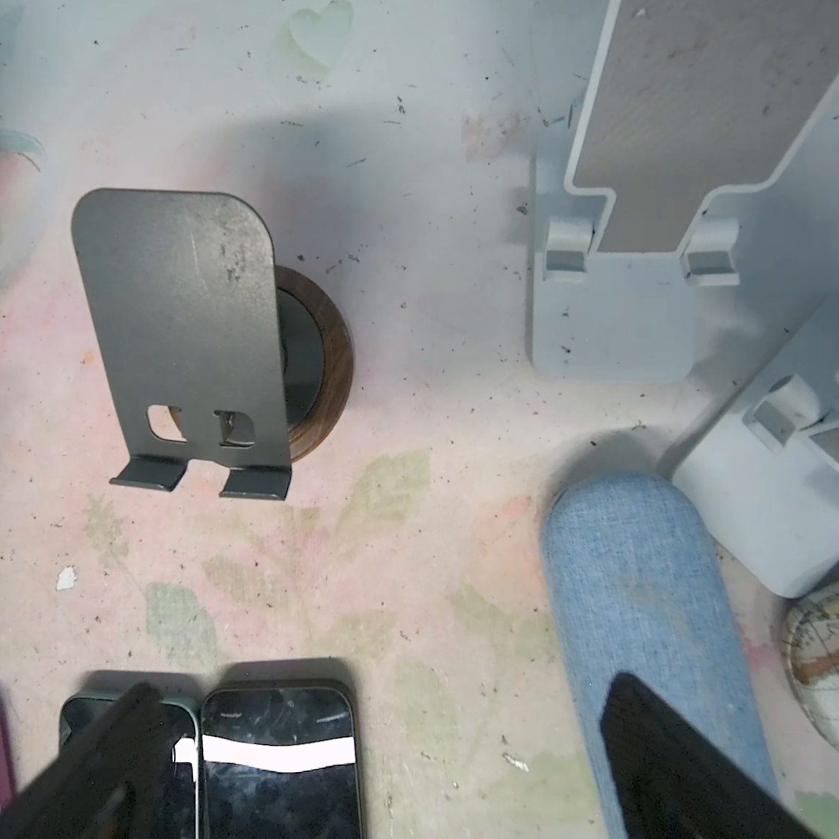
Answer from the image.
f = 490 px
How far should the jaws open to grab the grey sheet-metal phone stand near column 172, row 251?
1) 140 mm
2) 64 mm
2)

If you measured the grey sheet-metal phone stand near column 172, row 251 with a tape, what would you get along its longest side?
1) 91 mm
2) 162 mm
1)

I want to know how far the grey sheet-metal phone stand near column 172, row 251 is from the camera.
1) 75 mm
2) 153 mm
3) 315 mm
2)

